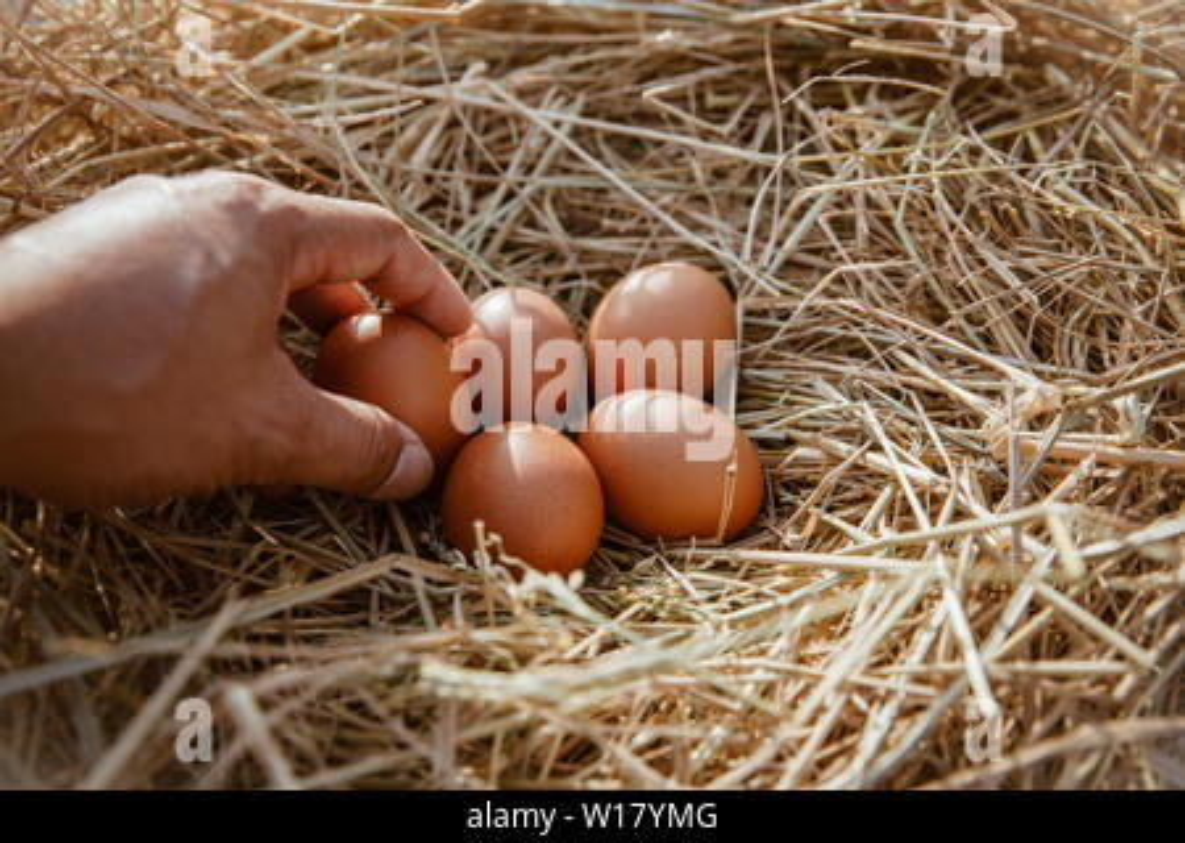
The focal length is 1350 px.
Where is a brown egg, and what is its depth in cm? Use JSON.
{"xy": [672, 464], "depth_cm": 38.8}
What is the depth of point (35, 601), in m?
0.331
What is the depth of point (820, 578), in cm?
36.9
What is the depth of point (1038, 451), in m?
0.360
